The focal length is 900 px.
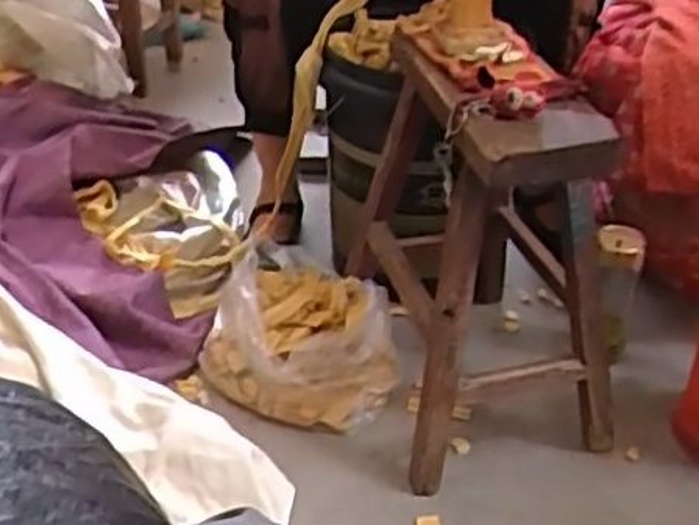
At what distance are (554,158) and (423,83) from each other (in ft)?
0.728

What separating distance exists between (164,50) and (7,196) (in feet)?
3.181

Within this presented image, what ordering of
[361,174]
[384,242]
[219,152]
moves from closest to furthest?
[384,242], [361,174], [219,152]

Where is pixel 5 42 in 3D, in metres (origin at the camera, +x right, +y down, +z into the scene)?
(-0.655, -0.418, 1.747)

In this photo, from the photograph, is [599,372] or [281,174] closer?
[599,372]

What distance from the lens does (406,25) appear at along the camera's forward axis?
1171 mm

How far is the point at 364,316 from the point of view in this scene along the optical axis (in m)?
1.178

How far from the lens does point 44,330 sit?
120.0cm

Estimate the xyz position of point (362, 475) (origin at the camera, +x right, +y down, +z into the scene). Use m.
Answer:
(0.016, 0.257, 1.087)

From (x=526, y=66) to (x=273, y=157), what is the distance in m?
0.506

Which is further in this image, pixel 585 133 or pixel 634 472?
pixel 634 472

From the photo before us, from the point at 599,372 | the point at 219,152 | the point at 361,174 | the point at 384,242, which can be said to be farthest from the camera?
the point at 219,152

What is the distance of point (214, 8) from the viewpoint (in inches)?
100.70

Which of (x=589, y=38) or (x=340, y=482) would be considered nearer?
(x=340, y=482)

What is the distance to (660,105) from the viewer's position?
3.919ft

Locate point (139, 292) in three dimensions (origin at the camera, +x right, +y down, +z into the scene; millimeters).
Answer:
(-292, 42, 1269)

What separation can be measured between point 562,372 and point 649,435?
17.3cm

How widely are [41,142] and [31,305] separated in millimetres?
431

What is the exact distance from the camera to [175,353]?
49.12 inches

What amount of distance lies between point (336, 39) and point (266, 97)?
9.22 inches

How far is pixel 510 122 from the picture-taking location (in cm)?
90.4

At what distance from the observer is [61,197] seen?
4.941 feet

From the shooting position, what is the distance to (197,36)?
8.424 ft
